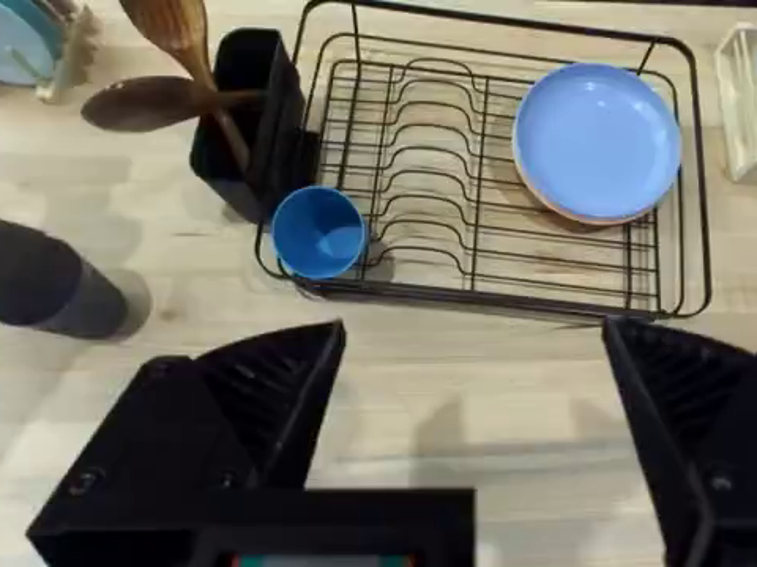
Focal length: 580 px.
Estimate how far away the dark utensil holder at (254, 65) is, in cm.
51.6
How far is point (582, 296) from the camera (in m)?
0.60
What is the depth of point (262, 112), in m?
0.54
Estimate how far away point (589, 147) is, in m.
0.61
